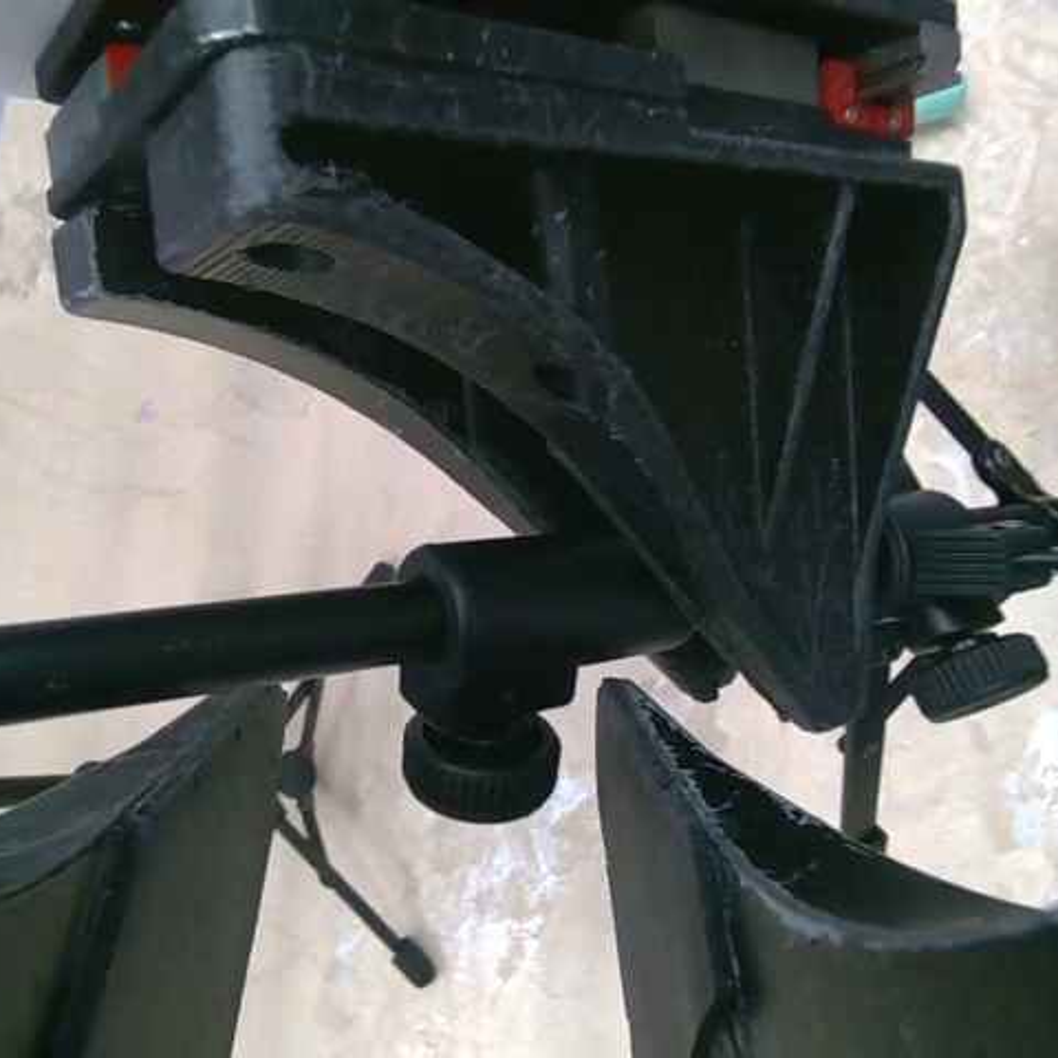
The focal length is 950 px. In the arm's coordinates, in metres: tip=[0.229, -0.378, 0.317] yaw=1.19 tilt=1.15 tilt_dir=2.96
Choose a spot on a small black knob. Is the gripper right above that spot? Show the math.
Small black knob: pixel (479, 768)
Spot straight below the gripper: (439, 692)
Offset right in the picture ≈ 0.016 m
Offset up in the picture ≈ -0.012 m
Picture right, in the arm's axes = (cos(yaw), sin(yaw)) = (cos(1.19), sin(1.19)) = (0.372, 0.928)
Picture up, in the arm's axes = (-sin(yaw), cos(yaw)) = (-0.928, 0.372)
Move = offset right × picture right + offset up × picture up = 0.016 × (0.372, 0.928) + (-0.012) × (-0.928, 0.372) = (0.017, 0.010) m
Target = tip + move = (0.229, -0.378) + (0.017, 0.010) = (0.246, -0.368) m
Distance to move = √(0.017² + 0.010²) = 0.01972 m
Lined up (within 0.02 m)? 0.01972 < 0.02, so yes
